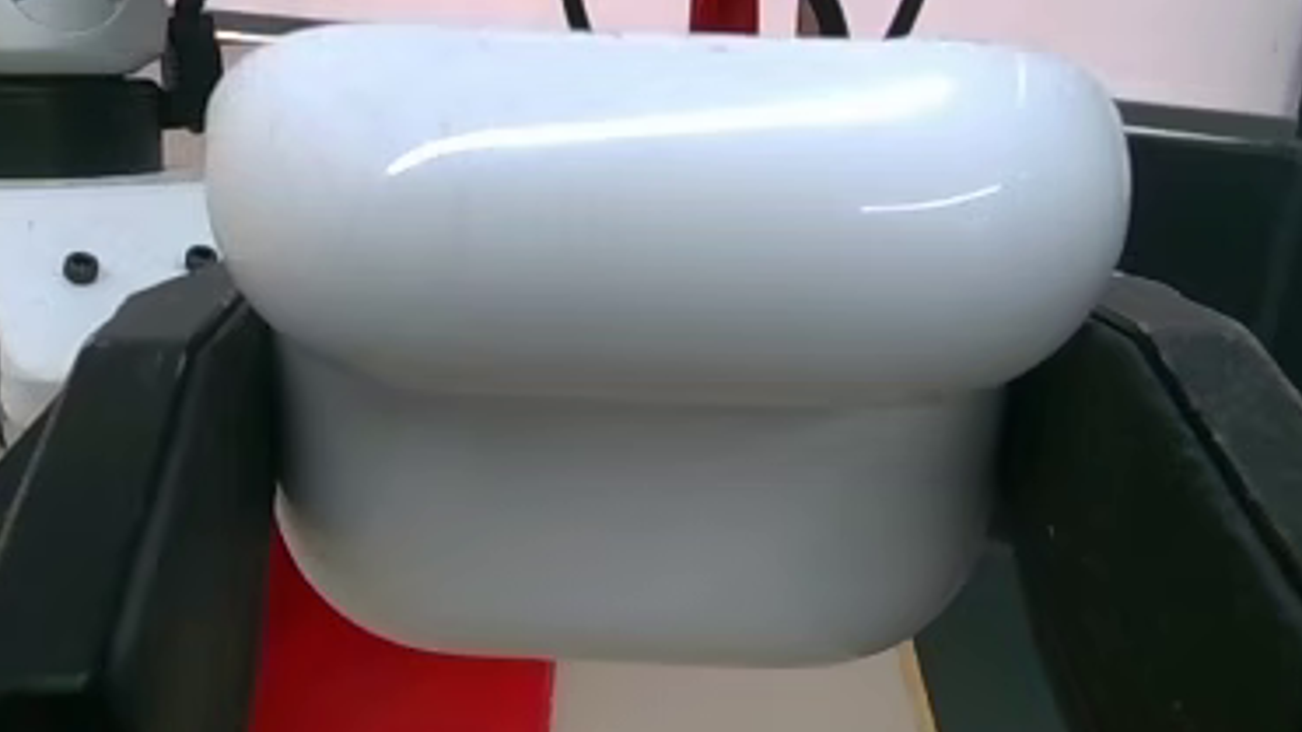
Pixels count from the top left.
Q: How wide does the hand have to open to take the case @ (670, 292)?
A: about 1.8 inches
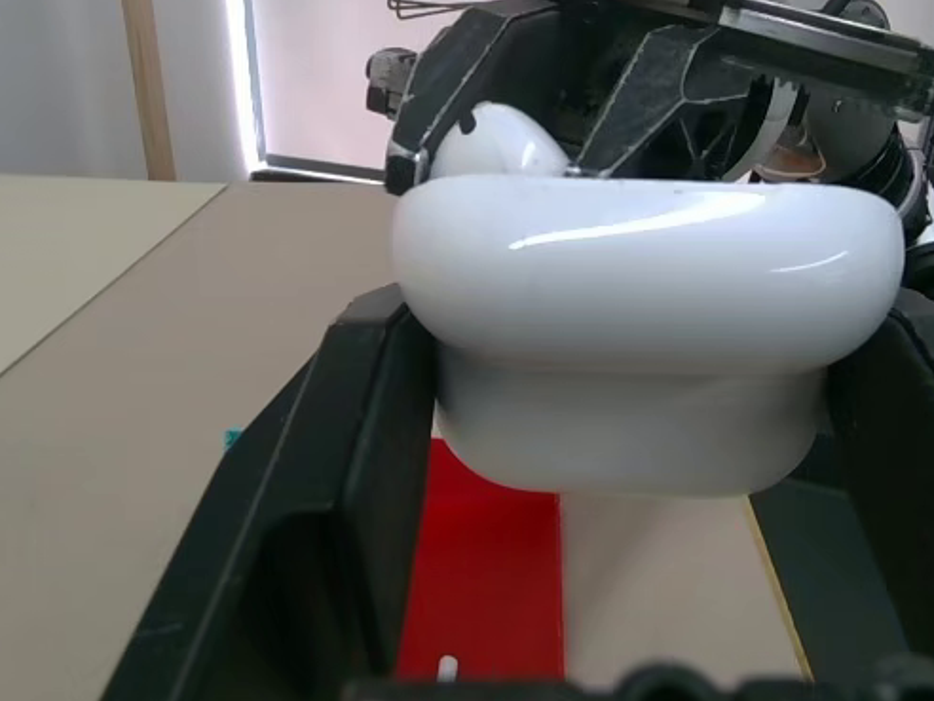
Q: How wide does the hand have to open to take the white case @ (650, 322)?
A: about 1.8 inches
